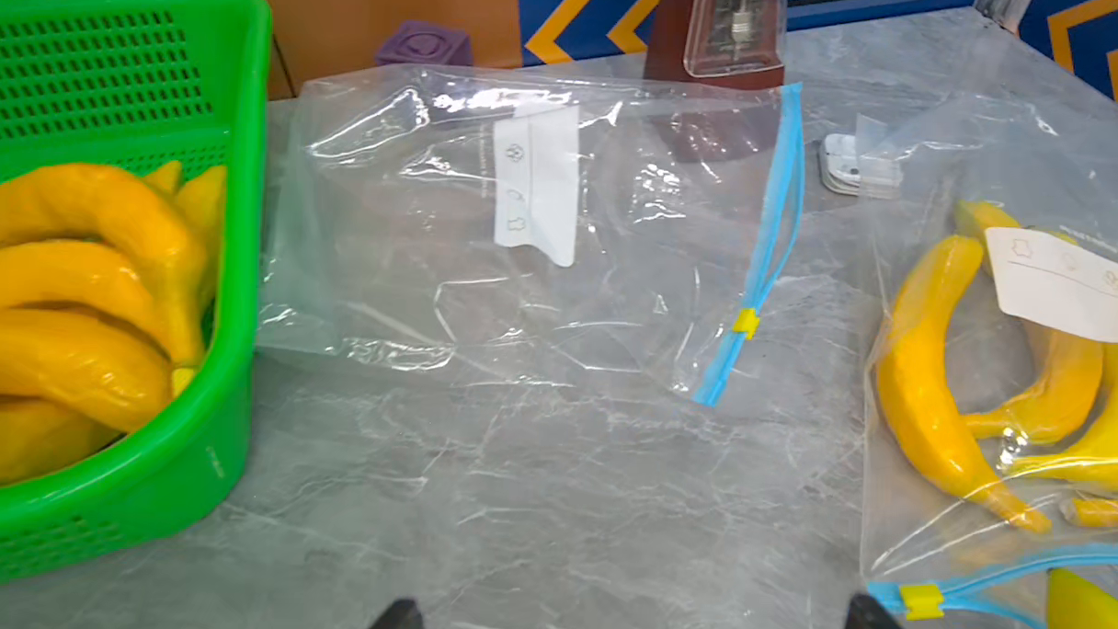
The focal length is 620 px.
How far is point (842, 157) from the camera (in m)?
0.484
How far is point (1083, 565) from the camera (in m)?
0.299
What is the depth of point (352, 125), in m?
0.383
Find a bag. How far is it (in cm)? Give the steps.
Pixel: (519, 228)
Opposite edges: (519, 382), (547, 75)
Apparent size = √((547 - 519)² + (382 - 75)²) = 308 px
Actual size ≈ 18.6 cm
Distance from the camera = focal length × actual size / apparent size = 620 × 18.6 / 308 = 37.4 cm
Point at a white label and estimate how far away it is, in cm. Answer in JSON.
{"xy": [1057, 285], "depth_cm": 31.6}
